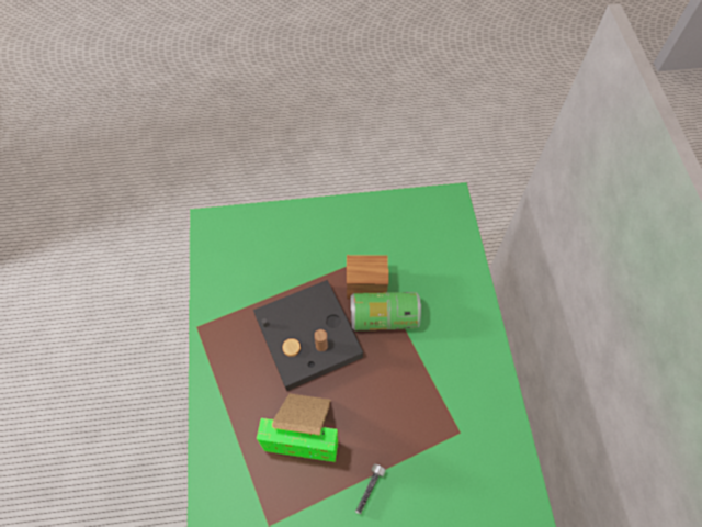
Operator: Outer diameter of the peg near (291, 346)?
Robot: 1 inch
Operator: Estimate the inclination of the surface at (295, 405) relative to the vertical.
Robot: 33 deg
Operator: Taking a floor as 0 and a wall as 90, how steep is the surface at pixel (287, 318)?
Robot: 0 deg
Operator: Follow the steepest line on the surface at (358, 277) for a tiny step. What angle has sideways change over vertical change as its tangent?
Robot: 88 deg
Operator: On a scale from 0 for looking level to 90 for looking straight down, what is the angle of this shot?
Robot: 62 deg
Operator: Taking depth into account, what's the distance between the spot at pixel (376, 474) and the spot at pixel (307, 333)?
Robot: 11 inches
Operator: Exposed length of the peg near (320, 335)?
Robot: 2 inches
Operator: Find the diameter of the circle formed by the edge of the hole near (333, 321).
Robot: 1 inch
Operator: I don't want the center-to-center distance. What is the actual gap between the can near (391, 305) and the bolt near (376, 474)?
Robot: 9 inches
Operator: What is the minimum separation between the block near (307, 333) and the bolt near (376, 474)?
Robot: 7 inches
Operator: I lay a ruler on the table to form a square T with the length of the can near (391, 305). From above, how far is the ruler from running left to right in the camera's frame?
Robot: 88 deg
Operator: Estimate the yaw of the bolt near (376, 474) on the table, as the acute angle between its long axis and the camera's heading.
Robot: 28 deg
